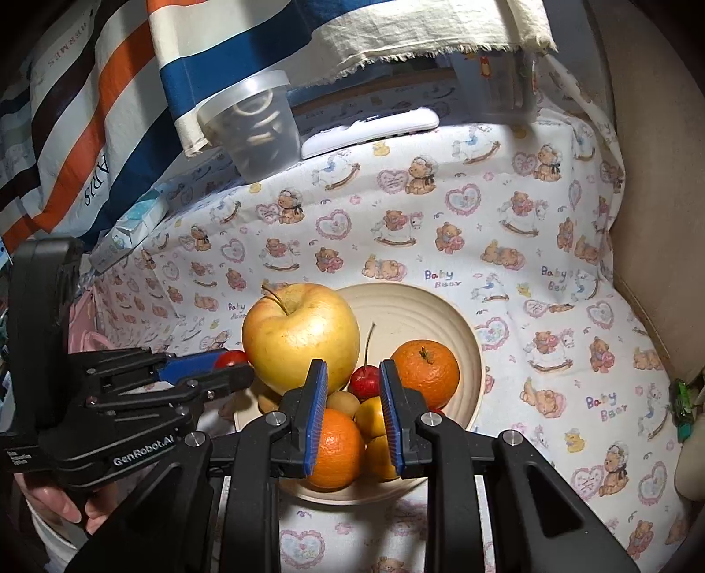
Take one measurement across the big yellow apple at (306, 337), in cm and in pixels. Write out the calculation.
Actual size ~ 8.3 cm
Endpoints: (242, 339), (358, 337)
Apparent size = sqrt((358 - 242)**2 + (339 - 337)**2) = 116 px
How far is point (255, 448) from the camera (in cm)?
6.3
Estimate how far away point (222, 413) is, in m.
0.22
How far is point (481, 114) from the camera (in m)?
0.19
